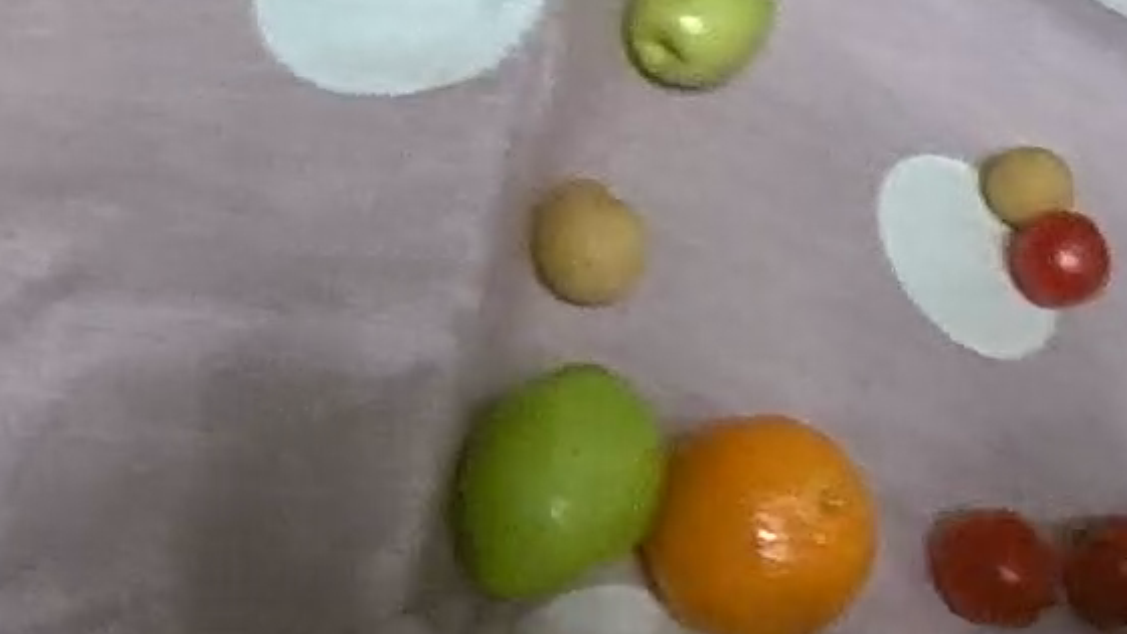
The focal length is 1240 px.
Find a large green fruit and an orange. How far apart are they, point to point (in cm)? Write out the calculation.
Large green fruit: at (554, 508), depth ~ 22.1 cm
Orange: at (761, 556), depth ~ 23.3 cm
Gap across the image ~ 3.9 cm
Depth gap = 23.3 - 22.1 = 1.2 cm
Straight-line distance = sqrt(gap across the image**2 + depth gap**2) = sqrt(3.9**2 + 1.2**2) = 4.1 cm
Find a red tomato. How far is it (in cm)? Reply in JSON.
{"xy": [1061, 262], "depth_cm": 35.8}
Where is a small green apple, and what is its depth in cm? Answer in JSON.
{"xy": [691, 17], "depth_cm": 31.1}
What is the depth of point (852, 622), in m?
0.28
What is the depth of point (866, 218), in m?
0.35
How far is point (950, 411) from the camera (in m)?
0.33
